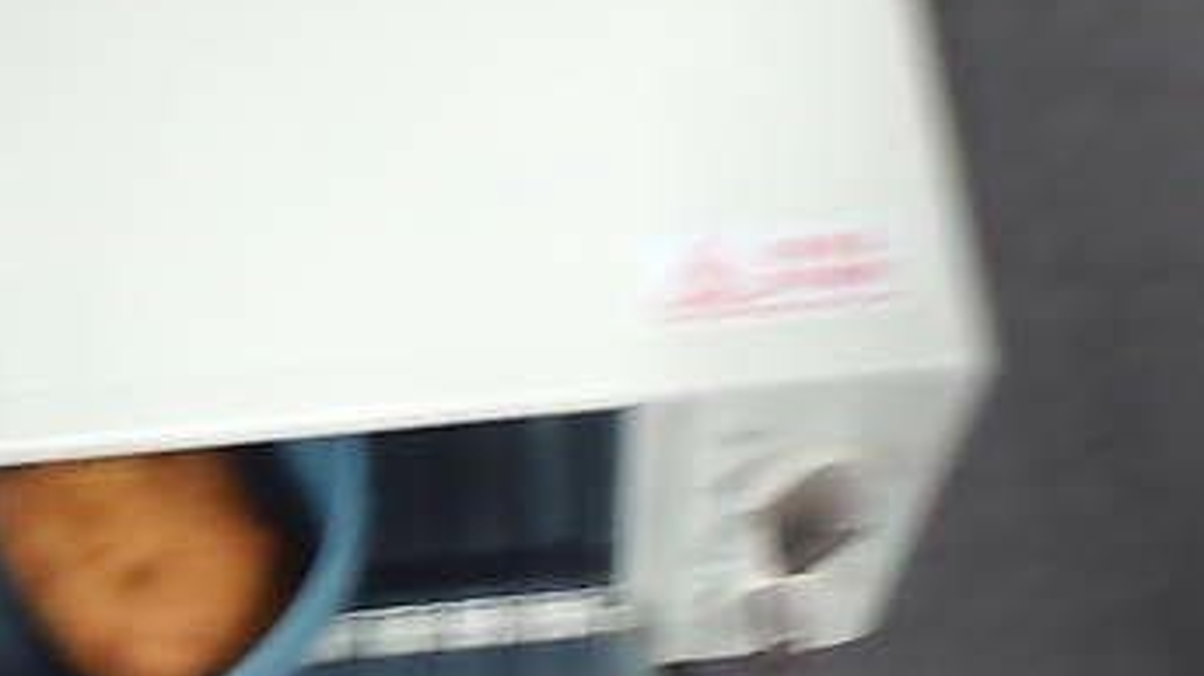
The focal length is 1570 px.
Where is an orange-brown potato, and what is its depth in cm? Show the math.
Pixel: (145, 562)
Endpoints: (37, 615), (245, 486)
Size in the image = √((245 − 37)² + (615 − 486)²) = 245 px
True size ≈ 5.9 cm
Depth = focal length × true size / size in the image = 1570 × 5.9 / 245 = 37.8 cm
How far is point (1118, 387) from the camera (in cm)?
55.6
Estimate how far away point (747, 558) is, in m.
0.410
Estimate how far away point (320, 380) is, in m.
0.327
